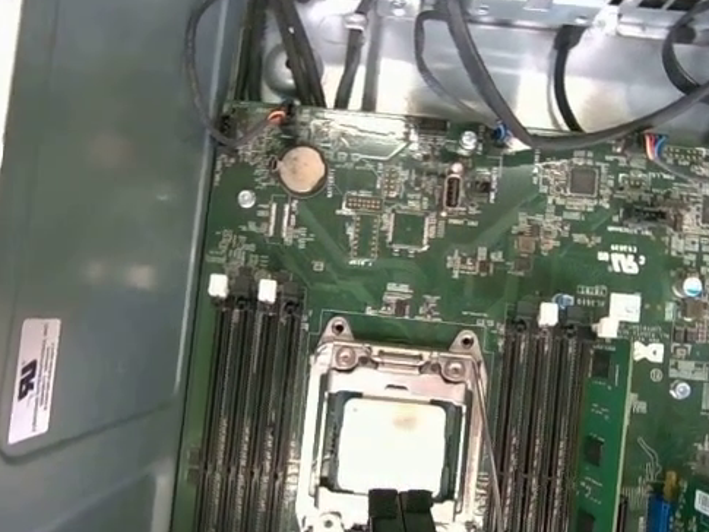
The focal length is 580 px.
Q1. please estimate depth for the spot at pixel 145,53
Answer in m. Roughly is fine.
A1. Roughly 0.19 m from the viewpoint.

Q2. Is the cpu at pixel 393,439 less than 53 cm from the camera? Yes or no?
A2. Yes.

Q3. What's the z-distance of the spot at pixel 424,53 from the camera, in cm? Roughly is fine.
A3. It's 27 cm away.

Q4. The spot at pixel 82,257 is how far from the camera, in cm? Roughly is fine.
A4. Maybe 16 cm.

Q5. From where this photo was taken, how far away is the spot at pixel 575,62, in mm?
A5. 271 mm or so.

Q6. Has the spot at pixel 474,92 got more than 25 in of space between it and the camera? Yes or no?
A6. No.

